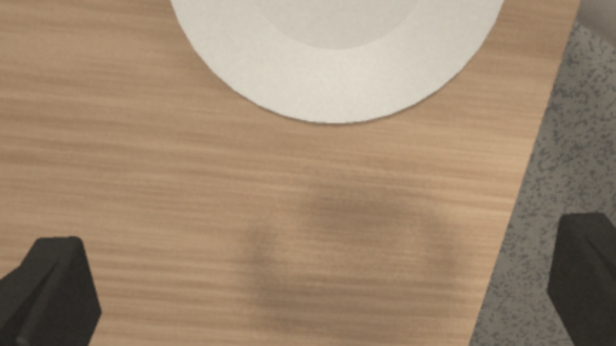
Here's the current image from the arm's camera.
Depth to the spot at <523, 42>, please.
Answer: 0.392 meters
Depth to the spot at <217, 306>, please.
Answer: 0.500 meters
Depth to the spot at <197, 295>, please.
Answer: 0.494 meters
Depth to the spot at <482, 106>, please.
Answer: 0.414 meters
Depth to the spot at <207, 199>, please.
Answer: 0.449 meters
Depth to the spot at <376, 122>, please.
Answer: 0.419 meters
